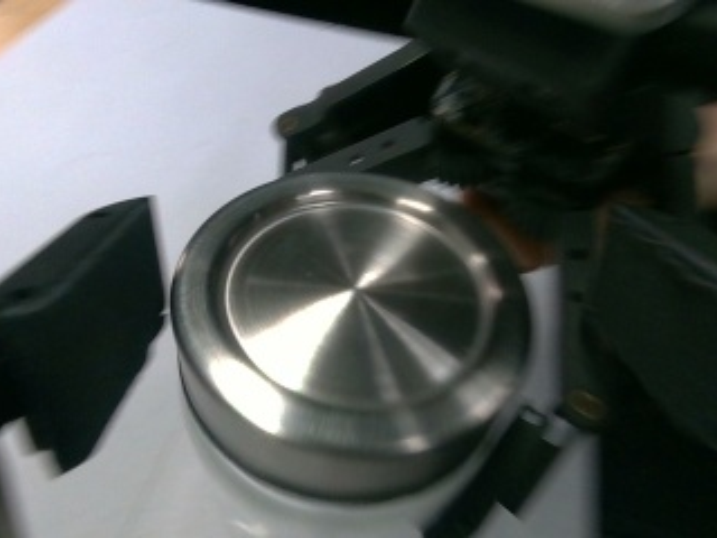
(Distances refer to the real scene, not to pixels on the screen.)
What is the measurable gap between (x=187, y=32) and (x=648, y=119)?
0.44 metres

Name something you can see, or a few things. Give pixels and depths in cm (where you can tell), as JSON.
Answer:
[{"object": "jar", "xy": [243, 496]}, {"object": "lid", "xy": [350, 326], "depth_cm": 9.9}]

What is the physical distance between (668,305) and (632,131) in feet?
0.20

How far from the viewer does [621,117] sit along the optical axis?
4.45 inches

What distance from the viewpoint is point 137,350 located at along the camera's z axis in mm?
87

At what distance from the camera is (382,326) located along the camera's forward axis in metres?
0.10

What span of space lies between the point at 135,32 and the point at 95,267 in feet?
1.49

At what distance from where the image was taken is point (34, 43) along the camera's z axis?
0.42 m

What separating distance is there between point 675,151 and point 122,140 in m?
0.35

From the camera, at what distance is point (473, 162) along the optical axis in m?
0.14

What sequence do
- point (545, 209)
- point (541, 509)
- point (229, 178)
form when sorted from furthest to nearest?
1. point (229, 178)
2. point (541, 509)
3. point (545, 209)

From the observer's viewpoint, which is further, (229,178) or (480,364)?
(229,178)

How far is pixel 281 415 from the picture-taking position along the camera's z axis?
8.8 cm

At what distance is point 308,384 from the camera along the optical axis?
0.301ft

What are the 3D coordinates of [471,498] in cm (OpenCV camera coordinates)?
(2.6, 5.2, 11.0)

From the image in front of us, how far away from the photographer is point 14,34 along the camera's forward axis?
0.43 metres

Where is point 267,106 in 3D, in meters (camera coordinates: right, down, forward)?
(-0.074, -0.133, 0.395)

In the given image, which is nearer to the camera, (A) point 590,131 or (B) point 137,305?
(B) point 137,305
